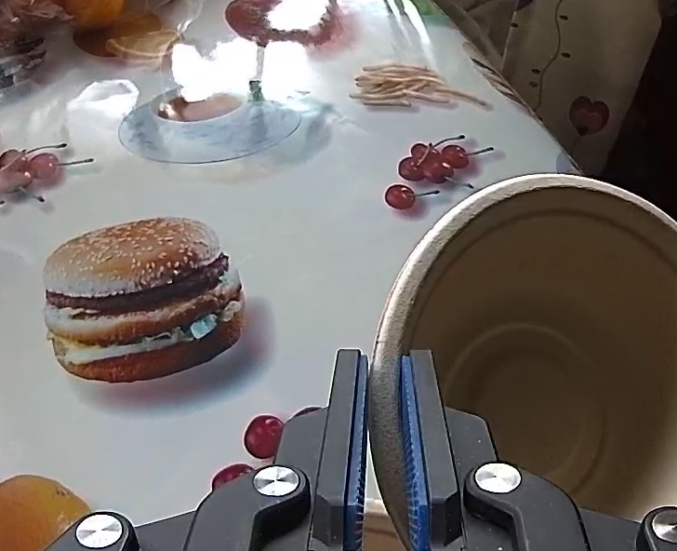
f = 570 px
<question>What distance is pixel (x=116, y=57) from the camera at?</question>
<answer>roughly 33.4 cm</answer>
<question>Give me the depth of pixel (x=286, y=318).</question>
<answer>roughly 26.6 cm</answer>
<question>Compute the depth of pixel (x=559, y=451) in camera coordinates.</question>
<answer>roughly 17.9 cm</answer>
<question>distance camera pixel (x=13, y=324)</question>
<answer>roughly 22.9 cm</answer>
